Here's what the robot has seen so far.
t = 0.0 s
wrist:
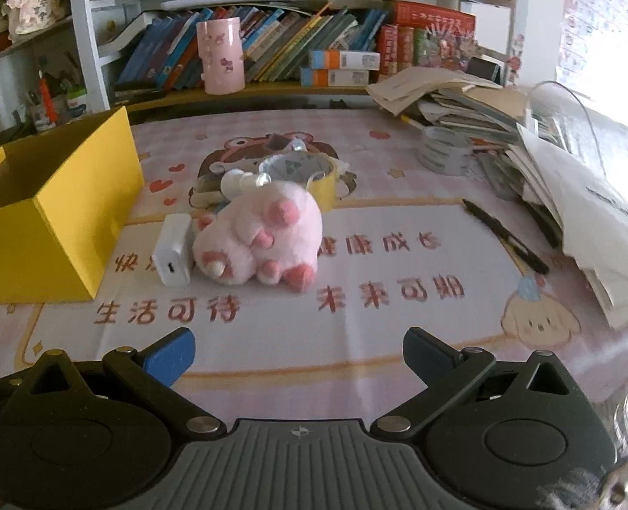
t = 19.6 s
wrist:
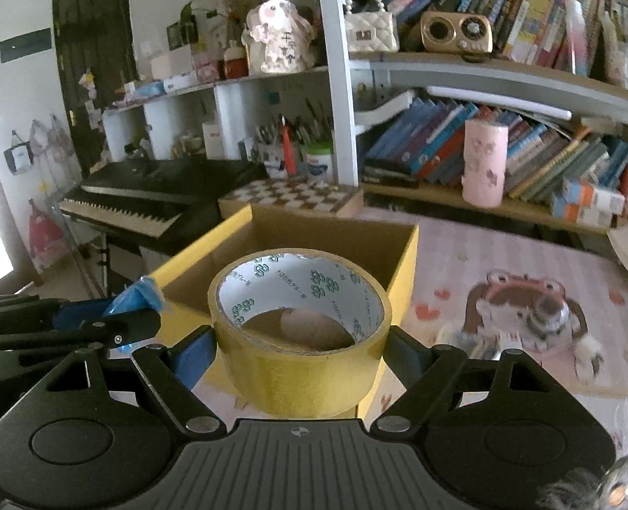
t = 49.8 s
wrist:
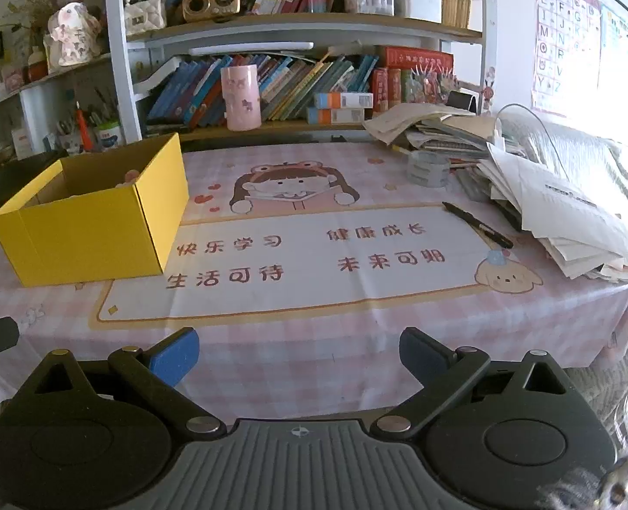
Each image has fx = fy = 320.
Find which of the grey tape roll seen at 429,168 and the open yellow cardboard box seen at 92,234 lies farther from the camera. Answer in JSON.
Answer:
{"result": "grey tape roll"}
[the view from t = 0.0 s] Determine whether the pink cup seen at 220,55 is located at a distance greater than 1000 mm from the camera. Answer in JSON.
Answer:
{"result": false}
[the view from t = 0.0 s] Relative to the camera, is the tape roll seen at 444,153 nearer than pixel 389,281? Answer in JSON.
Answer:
{"result": false}
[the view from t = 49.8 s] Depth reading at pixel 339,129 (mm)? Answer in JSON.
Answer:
{"result_mm": 780}
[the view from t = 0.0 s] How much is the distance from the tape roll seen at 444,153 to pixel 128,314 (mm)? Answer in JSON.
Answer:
{"result_mm": 422}
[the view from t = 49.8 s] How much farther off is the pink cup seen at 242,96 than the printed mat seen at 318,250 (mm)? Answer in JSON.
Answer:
{"result_mm": 289}
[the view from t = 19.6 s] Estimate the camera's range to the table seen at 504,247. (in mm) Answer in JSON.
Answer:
{"result_mm": 516}
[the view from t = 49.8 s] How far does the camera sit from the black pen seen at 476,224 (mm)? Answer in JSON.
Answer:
{"result_mm": 435}
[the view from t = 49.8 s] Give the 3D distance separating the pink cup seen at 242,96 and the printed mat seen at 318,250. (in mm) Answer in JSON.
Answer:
{"result_mm": 497}
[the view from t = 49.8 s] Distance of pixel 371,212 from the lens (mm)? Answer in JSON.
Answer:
{"result_mm": 470}
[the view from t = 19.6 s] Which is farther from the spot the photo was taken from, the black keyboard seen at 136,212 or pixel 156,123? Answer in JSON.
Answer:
{"result": "pixel 156,123"}
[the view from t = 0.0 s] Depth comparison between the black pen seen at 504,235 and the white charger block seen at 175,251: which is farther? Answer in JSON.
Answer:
{"result": "black pen"}
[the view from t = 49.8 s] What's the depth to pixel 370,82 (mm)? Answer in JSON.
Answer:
{"result_mm": 767}
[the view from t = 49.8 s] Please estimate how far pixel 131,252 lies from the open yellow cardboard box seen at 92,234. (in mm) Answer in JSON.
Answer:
{"result_mm": 52}
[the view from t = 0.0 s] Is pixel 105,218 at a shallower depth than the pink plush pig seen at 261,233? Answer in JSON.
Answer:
{"result": false}
